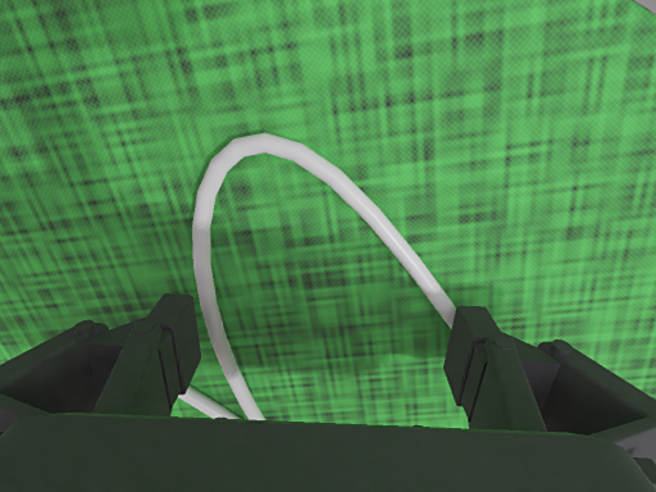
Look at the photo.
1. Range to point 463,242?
Somewhere near 4.4 inches.
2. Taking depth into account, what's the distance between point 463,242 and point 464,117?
Close to 1.4 inches.
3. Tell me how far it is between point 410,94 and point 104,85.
About 3.1 inches, straight-line.
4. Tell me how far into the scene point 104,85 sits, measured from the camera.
Somewhere near 3.9 inches.
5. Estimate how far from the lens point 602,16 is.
Approximately 3.4 inches.
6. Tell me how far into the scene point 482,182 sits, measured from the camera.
The depth is 4.1 inches.
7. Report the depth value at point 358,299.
Somewhere near 4.8 inches.
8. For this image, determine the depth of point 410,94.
3.8 inches.
